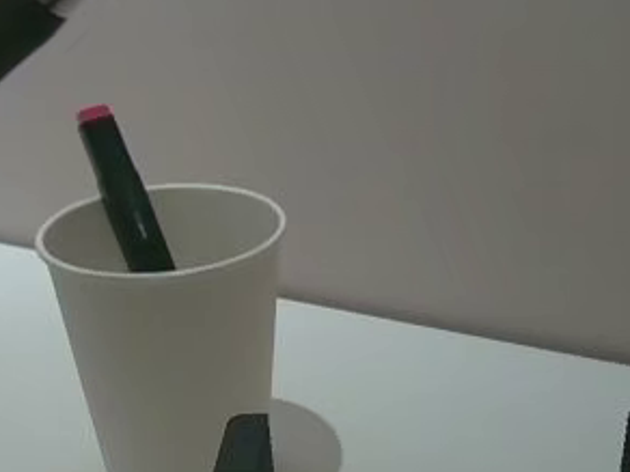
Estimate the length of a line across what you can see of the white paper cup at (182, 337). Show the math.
True size ≈ 7.1 cm
Edge pixels: (79, 370), (275, 308)
Size in pixels = √((275 - 79)² + (370 - 308)²) = 206 px
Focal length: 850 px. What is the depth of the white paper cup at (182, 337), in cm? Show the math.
Distance from the camera = focal length × true size / size in pixels = 850 × 7.1 / 206 = 29.3 cm
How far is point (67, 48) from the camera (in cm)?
50.4
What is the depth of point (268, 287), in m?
0.303
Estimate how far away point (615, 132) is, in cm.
40.8
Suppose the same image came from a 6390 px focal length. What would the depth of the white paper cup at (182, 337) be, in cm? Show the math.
Distance from the camera = focal length × true size / size in pixels = 6390 × 7.1 / 206 = 220.2 cm
